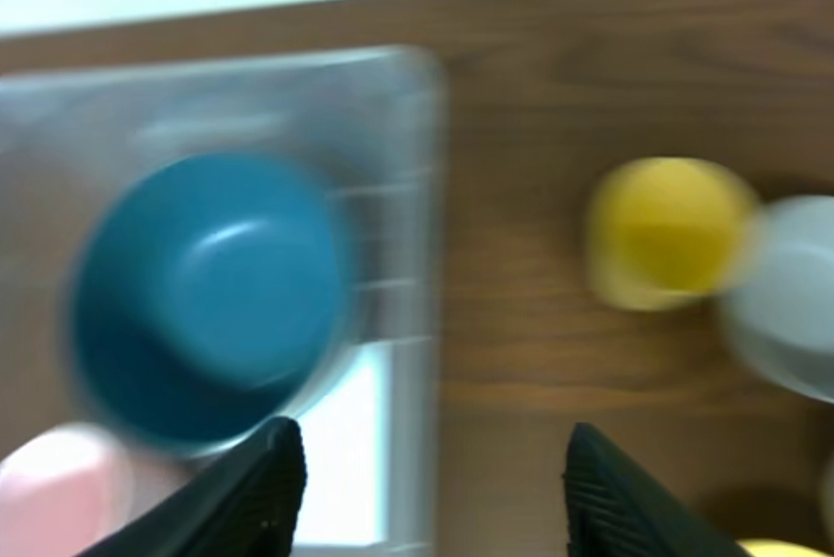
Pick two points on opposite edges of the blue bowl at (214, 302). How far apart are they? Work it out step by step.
Real size ~ 16.7 cm
Opposite edges: (102, 414), (314, 178)
Size in the image = sqrt((314 - 102)**2 + (414 - 178)**2) = 317 px
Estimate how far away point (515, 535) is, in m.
0.323
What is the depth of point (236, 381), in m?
0.346
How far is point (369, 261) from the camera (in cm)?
38.6
